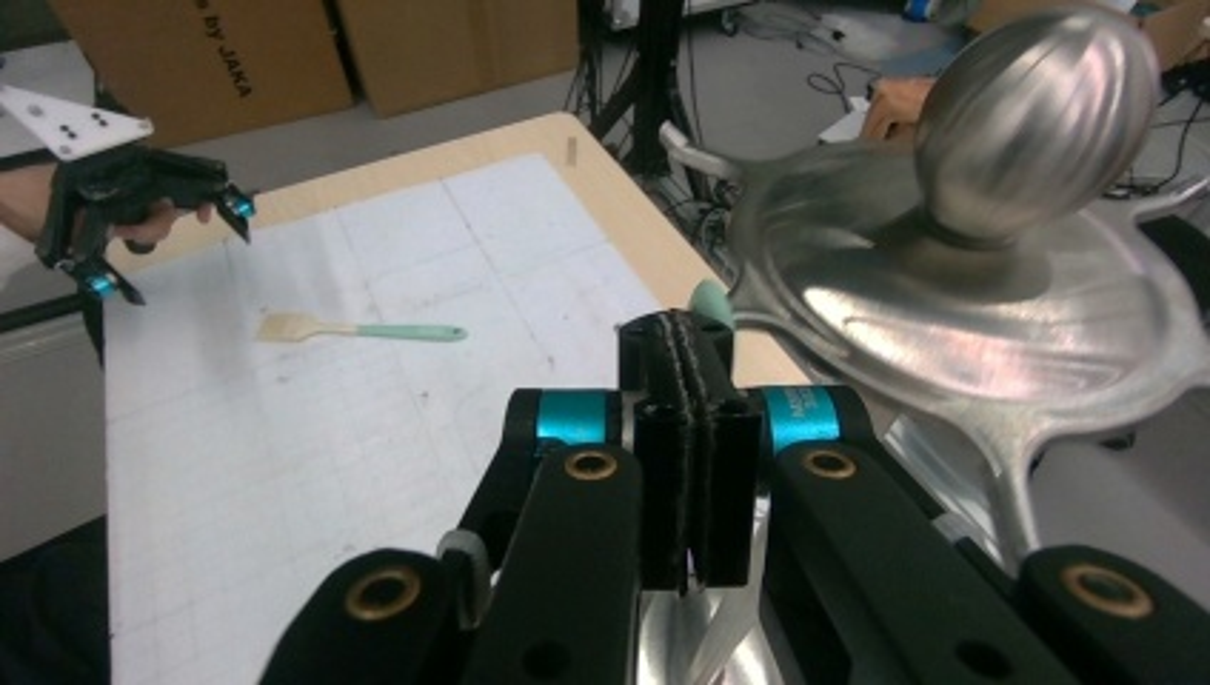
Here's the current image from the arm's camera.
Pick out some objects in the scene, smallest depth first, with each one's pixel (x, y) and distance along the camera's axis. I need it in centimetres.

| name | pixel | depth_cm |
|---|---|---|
| spatula with green handle | [283, 326] | 61.0 |
| brown cardboard box | [198, 69] | 172.2 |
| brown cardboard box | [406, 55] | 186.6 |

